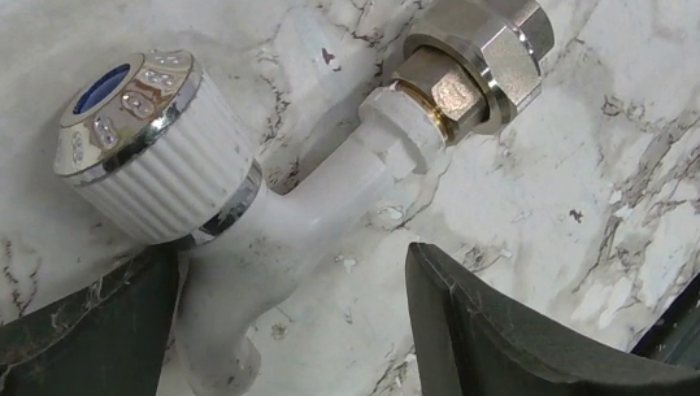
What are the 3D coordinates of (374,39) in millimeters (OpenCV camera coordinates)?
(7, -48, 170)

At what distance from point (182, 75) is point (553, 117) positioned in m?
0.157

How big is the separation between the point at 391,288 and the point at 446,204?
0.035 meters

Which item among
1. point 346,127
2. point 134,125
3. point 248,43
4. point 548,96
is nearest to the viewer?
point 134,125

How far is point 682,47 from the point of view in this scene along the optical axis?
255 mm

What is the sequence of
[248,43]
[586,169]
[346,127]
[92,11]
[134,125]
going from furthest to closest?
[586,169]
[346,127]
[248,43]
[92,11]
[134,125]

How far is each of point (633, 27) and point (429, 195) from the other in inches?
4.70

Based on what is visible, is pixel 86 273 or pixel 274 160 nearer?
pixel 86 273

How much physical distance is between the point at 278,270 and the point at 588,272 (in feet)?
0.554

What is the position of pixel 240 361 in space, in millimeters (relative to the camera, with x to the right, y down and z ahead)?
(-29, 43, 148)

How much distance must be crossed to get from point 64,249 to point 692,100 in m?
0.273

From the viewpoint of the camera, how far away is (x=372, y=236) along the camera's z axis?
0.186 metres

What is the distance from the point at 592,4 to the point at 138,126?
0.608 ft

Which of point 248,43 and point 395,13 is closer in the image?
point 248,43

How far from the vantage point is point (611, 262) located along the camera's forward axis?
260mm

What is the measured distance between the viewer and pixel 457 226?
20.5 cm

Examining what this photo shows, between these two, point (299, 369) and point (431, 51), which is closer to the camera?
point (431, 51)

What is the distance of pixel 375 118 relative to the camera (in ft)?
0.496

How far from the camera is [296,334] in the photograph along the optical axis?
0.584 feet

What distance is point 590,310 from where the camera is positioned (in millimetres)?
259

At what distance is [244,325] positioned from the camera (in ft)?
0.468

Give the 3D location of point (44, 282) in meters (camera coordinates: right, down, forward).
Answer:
(-0.076, 0.021, 0.135)

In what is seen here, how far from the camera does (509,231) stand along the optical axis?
0.723 feet
